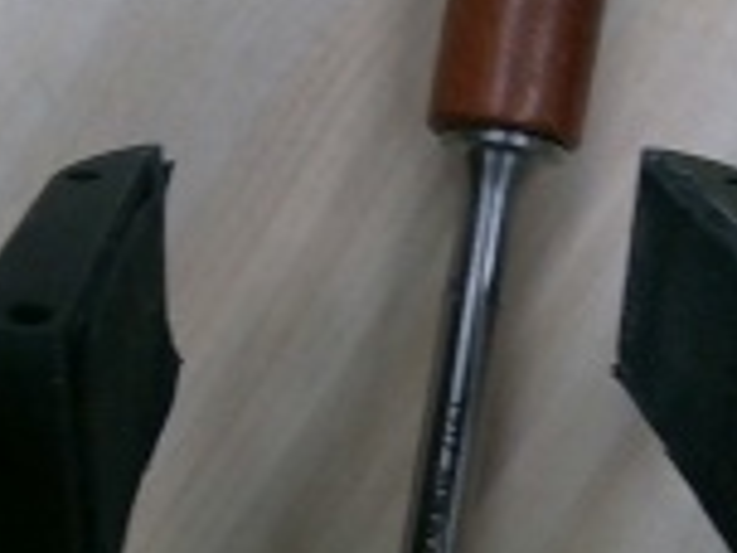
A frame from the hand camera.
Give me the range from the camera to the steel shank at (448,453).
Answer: Roughly 11.7cm
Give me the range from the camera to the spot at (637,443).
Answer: Roughly 13.1cm
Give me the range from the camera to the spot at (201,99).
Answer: Roughly 13.1cm
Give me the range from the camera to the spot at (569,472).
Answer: Roughly 13.1cm
